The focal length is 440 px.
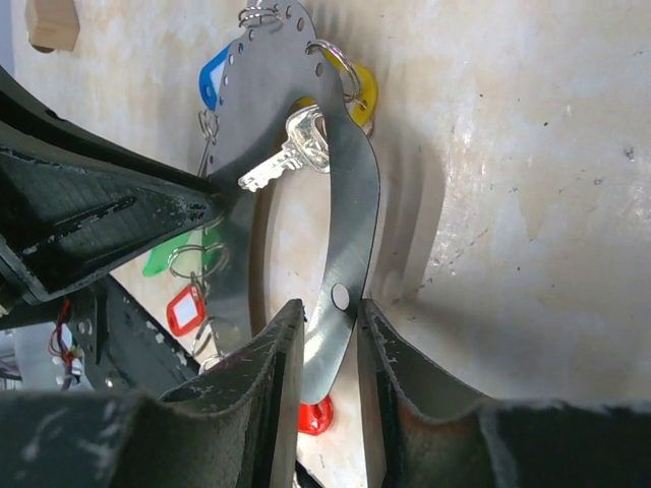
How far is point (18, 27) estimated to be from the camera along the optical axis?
52.0 cm

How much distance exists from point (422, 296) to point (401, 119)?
5.8 cm

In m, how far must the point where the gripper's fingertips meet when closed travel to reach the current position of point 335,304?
0.010

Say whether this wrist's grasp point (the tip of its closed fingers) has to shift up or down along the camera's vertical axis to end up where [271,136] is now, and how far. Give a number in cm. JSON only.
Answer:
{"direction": "up", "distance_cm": 6.4}

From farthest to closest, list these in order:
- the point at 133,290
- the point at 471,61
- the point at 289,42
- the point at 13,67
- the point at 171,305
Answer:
the point at 13,67
the point at 133,290
the point at 171,305
the point at 289,42
the point at 471,61

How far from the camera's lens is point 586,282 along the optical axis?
10.5 centimetres

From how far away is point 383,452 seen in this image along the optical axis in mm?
76

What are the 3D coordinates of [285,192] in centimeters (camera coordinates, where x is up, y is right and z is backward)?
(2.2, -1.7, -18.9)

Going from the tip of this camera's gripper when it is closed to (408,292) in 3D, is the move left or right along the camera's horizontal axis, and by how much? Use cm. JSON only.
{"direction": "right", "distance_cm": 2.6}

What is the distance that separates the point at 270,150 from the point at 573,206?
113 millimetres

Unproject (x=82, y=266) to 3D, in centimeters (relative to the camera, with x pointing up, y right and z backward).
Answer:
(-1.0, -10.8, -19.9)

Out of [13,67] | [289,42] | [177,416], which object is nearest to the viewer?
[177,416]

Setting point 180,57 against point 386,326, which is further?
point 180,57

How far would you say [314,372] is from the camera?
171 millimetres

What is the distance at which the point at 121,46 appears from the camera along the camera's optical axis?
1.000 ft

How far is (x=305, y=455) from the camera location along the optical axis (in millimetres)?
195

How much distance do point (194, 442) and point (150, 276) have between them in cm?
27.8

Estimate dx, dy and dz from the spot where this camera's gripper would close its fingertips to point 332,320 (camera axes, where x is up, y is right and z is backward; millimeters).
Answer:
(-7, 1, -13)

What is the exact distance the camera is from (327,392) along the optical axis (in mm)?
166

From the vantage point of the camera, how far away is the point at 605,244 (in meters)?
0.102

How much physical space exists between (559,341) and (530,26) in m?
0.081

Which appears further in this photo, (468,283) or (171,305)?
(171,305)

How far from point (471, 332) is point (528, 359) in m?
0.018

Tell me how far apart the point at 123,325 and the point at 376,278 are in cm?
26.4

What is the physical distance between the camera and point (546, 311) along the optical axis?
113 mm

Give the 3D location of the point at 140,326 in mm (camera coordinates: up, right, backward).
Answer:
(-60, -133, -321)

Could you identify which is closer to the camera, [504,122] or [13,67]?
[504,122]
